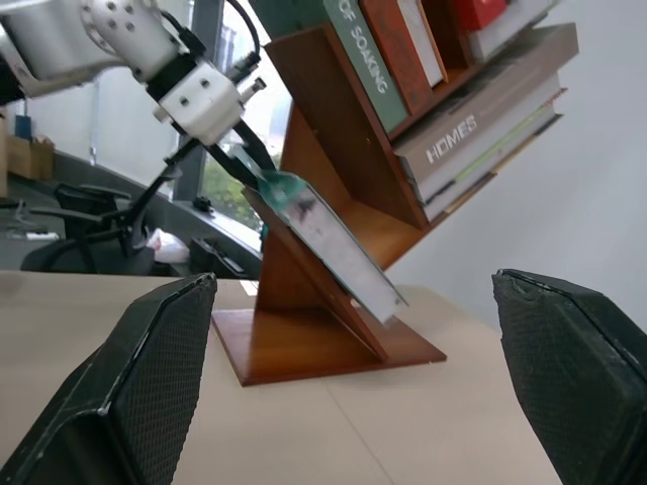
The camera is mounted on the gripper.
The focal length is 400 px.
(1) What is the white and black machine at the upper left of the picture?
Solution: A robot arm
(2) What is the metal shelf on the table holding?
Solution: The shelf looks like brown wood rather than metal, and it is holding books.
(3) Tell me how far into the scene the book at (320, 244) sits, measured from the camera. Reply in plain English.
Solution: Somewhere near 37.7 centimeters.
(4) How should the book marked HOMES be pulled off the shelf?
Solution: Grip the spine firmly, pull straight out
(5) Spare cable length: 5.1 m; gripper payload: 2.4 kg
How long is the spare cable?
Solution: The spare cable is 5.1 m long.
